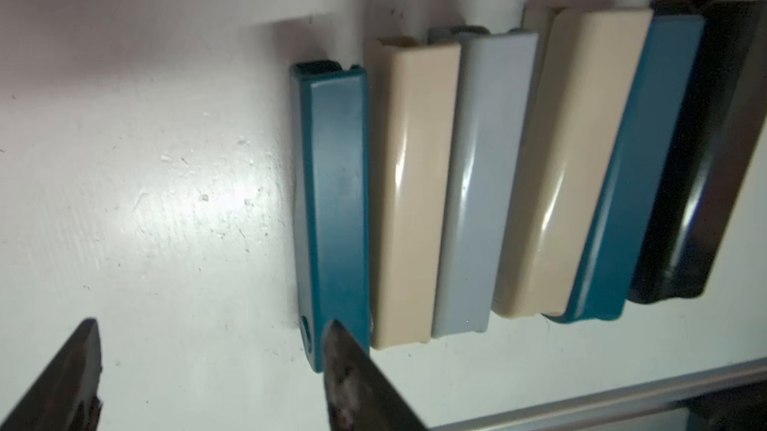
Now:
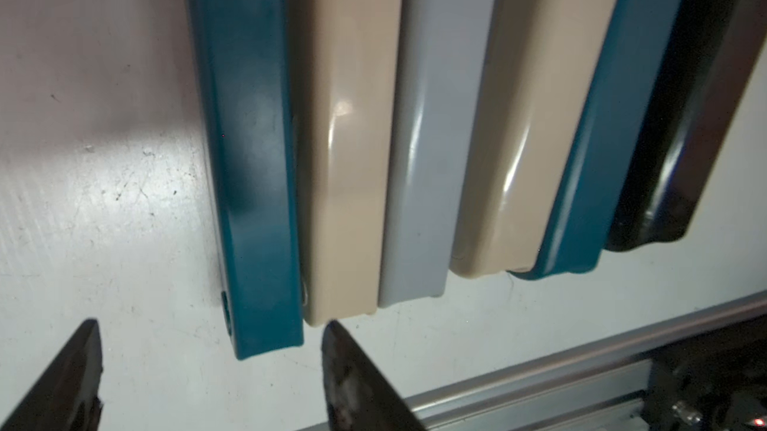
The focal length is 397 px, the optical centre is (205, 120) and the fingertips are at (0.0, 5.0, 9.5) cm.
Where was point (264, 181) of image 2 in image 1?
[344, 231]
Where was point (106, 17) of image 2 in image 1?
[226, 104]
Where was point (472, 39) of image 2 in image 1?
[509, 134]
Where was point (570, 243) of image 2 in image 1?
[597, 292]
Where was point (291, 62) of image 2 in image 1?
[370, 150]
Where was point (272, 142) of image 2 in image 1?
[353, 204]
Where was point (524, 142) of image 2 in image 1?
[554, 206]
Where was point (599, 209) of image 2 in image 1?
[621, 263]
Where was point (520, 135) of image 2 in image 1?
[550, 201]
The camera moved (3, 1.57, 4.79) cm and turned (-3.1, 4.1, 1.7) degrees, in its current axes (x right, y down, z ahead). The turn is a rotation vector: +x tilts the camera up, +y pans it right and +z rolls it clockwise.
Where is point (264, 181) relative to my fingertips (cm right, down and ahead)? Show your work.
Same point in image 1: (344, 231)
Lens distortion: small
Corrected for the turn = (344, 231) rotated by (3.1, -4.1, -1.7) degrees = (314, 202)
Disparity in x = 314 - 264 = 50 px
Pixels from centre = 314 - 205 = 109 px
Depth = (focal length · move right - pixels from centre · move ahead) / disparity = (397 · 3 - 109 · 4.79) / 50 = (1191 - 522.11) / 50 = 668.89 / 50 = 13.4 cm
Right of the camera ≈ 2.0 cm
Down from the camera ≈ 1.9 cm
From the fingertips = (right, down, depth) - fingertips = (2.0, 1.9, 13.4) - (0.0, 5.0, 9.5) = (2.0, -3.1, 3.9) cm
Between the fingers? no
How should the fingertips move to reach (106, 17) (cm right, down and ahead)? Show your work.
Same point in image 1: (226, 104)
Lens distortion: small
Corrected for the turn = (226, 104) rotated by (3.1, -4.1, -1.7) degrees = (197, 82)
Disparity in x = 197 - 106 = 91 px
Pixels from centre = 197 - 205 = -8 px
Depth = (focal length · move right - pixels from centre · move ahead) / disparity = (397 · 3 - (-8) · 4.79) / 91 = (1191 - (-38.32)) / 91 = 1229.32 / 91 = 13.5 cm
Right of the camera ≈ -3.4 cm
Down from the camera ≈ -3.3 cm
From the fingertips = (right, down, depth) - fingertips = (-3.4, -3.3, 13.5) - (0.0, 5.0, 9.5) = (-3.4, -8.3, 4.0) cm
Between the fingers? no
